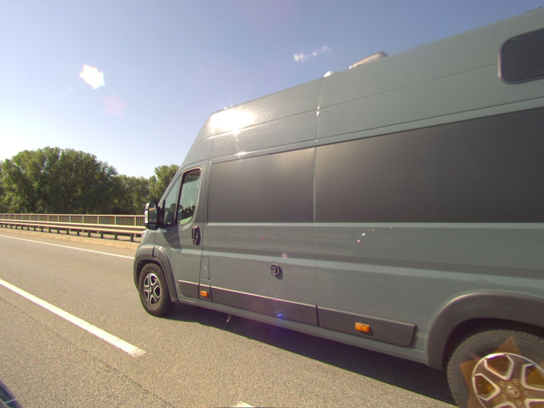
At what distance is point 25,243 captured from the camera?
49.6 ft

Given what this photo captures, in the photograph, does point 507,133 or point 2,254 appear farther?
point 2,254

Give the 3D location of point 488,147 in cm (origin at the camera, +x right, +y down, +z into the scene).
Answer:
(134, -34, 218)

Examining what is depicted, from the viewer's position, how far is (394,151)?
2574 mm

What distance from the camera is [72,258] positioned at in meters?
9.89

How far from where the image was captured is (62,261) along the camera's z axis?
372 inches

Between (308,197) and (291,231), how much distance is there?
1.11ft

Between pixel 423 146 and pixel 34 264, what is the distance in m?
10.2

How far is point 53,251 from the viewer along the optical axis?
12.0 m

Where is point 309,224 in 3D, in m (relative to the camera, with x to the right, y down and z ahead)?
(0.33, 0.18, 3.01)

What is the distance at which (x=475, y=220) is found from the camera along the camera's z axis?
7.25 ft

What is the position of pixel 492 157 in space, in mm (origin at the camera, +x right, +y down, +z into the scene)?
(1391, -288, 2229)

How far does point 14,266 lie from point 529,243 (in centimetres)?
1072

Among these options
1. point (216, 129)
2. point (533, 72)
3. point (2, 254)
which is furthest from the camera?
point (2, 254)

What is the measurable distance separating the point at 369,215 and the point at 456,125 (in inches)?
33.2

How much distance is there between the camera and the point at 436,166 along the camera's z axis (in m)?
2.41

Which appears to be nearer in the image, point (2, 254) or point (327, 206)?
point (327, 206)

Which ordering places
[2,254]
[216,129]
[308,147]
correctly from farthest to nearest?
[2,254] > [216,129] > [308,147]

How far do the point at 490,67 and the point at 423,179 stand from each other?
2.61 ft

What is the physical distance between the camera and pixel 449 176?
7.75 feet

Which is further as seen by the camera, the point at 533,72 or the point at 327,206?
the point at 327,206

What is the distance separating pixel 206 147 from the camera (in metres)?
3.98

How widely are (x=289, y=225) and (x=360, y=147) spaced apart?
91 cm
